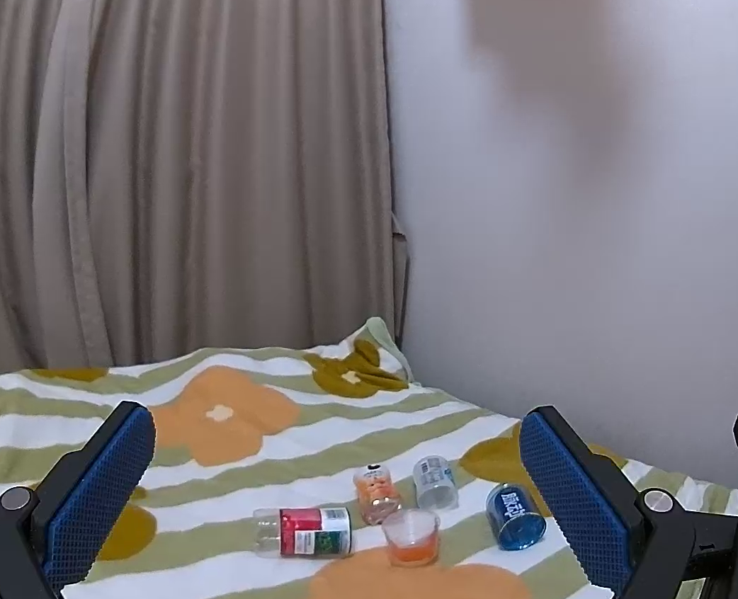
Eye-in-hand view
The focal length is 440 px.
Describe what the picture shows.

Two blue-padded gripper fingers frame a group of small cups and bottles lying on a striped, flowered bedspread, with a brownish curtain and a pale wall behind.

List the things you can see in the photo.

There are several small plastic containers on a patterned bedspread, a curtain, a wall and two gripper fingers.

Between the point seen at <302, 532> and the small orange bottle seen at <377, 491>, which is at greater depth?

small orange bottle

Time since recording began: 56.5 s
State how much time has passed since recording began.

56.5 s

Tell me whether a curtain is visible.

Yes, a curtain is visible.

